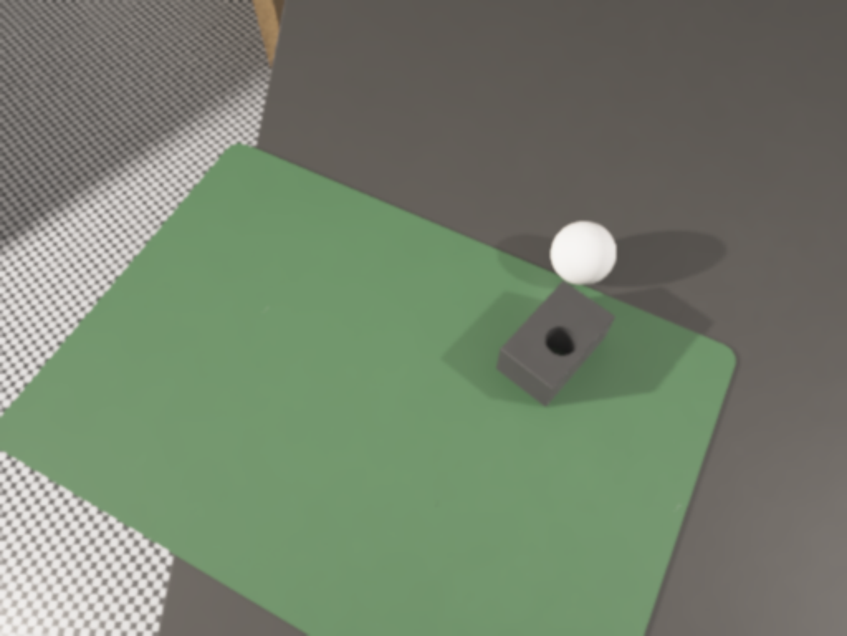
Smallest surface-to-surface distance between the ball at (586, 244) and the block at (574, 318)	0.011 m
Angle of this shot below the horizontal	62 deg
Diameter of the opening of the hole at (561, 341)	0.020 m
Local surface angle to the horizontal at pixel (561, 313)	0 deg
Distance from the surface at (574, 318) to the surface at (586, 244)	0.052 m
